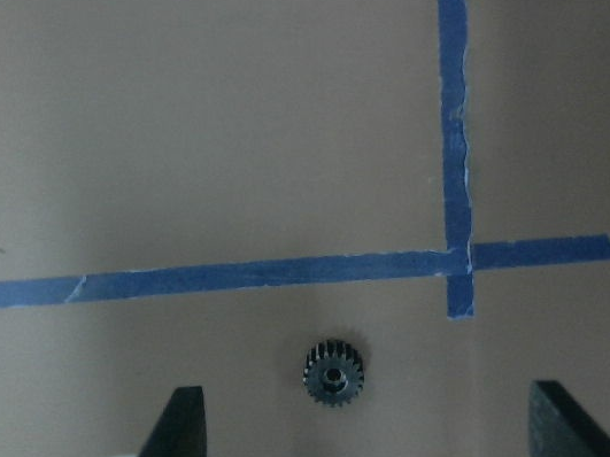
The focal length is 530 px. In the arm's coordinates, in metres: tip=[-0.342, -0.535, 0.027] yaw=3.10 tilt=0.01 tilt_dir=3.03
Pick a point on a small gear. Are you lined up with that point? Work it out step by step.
Small gear: at (334, 369)
Where the gripper would land: (354, 351)
Gap right in the picture: about -0.007 m
Gap up in the picture: about -0.005 m
Picture right, in the arm's axes = (cos(yaw), sin(yaw)) = (cos(3.10), sin(3.10)) = (-0.999, 0.042)
Picture up, in the arm's axes = (-sin(yaw), cos(yaw)) = (-0.042, -0.999)
Move = gap right * picture right + gap up * picture up = -0.007 * (-0.999, 0.042) + (-0.005) * (-0.042, -0.999) = (0.007, 0.005) m
Target = tip + move = (-0.342, -0.535) + (0.007, 0.005) = (-0.335, -0.530) m
Length of the move = sqrt(0.007^2 + 0.005^2) = 0.009 m
Lined up (within 0.02 m)? 0.009 < 0.02, so yes
